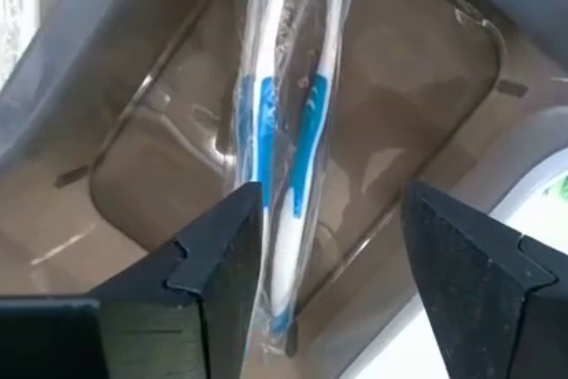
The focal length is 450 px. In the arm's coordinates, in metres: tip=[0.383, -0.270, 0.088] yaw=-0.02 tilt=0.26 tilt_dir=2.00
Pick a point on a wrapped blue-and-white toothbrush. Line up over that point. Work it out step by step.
Wrapped blue-and-white toothbrush: at (295, 120)
Where the gripper would land: (346, 145)
Gap right in the picture ≈ -0.020 m
Gap up in the picture ≈ 0.013 m
Picture right, in the arm's axes = (cos(yaw), sin(yaw)) = (cos(-0.02), sin(-0.02)) = (1.000, -0.020)
Picture up, in the arm's axes = (-sin(yaw), cos(yaw)) = (0.020, 1.000)
Move = gap right × picture right + gap up × picture up = -0.020 × (1.000, -0.020) + 0.013 × (0.020, 1.000) = (-0.020, 0.013) m
New position = tip + move = (0.383, -0.270) + (-0.020, 0.013) = (0.363, -0.257) m
Distance to move = √((-0.020)² + 0.013²) = 0.024 m
Lined up to begin with (within 0.02 m)? 0.024 ≥ 0.02, so no
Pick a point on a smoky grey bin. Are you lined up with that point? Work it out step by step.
Smoky grey bin: at (549, 8)
Where the gripper would land: (346, 145)
Gap right in the picture ≈ 0.061 m
Gap up in the picture ≈ 0.051 m
Picture right, in the arm's axes = (cos(yaw), sin(yaw)) = (cos(-0.02), sin(-0.02)) = (1.000, -0.020)
Picture up, in the arm's axes = (-sin(yaw), cos(yaw)) = (0.020, 1.000)
Move = gap right × picture right + gap up × picture up = 0.061 × (1.000, -0.020) + 0.051 × (0.020, 1.000) = (0.062, 0.050) m
New position = tip + move = (0.383, -0.270) + (0.062, 0.050) = (0.445, -0.220) m
Distance to move = √(0.062² + 0.050²) = 0.080 m
Lined up (within 0.02 m)? 0.080 ≥ 0.02, so no
